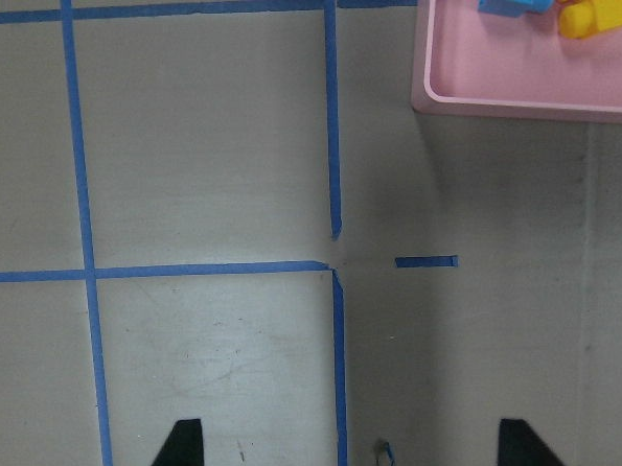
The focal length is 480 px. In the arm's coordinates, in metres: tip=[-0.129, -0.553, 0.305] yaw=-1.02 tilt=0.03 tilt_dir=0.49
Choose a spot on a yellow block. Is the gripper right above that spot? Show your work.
Yellow block: pixel (583, 18)
Spot straight below the gripper: (331, 285)
Error right in the image ≈ 0.217 m
Error up in the image ≈ 0.231 m
Image right, in the arm's axes = (cos(yaw), sin(yaw)) = (cos(-1.02), sin(-1.02)) = (0.523, -0.852)
Image up, in the arm's axes = (-sin(yaw), cos(yaw)) = (0.852, 0.523)
Move = error right * image right + error up * image up = 0.217 * (0.523, -0.852) + 0.231 * (0.852, 0.523) = (0.310, -0.064) m
New position = tip + move = (-0.129, -0.553) + (0.310, -0.064) = (0.181, -0.617) m
Distance to move = sqrt(0.310^2 + (-0.064)^2) = 0.317 m
Lined up (within 0.02 m)? 0.317 >= 0.02, so no
